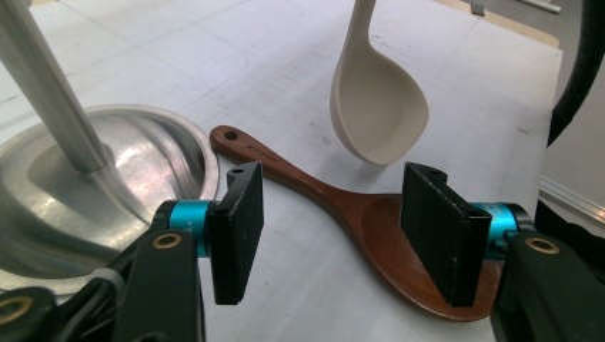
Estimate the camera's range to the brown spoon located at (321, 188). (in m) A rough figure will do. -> 0.21 meters
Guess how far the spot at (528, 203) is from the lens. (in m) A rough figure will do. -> 0.24 meters
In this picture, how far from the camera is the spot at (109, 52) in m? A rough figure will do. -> 0.29 meters
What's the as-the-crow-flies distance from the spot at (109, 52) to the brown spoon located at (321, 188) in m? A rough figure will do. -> 0.25 meters
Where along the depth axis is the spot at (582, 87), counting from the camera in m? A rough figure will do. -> 0.27 meters
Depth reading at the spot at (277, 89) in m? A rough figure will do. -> 0.29 meters
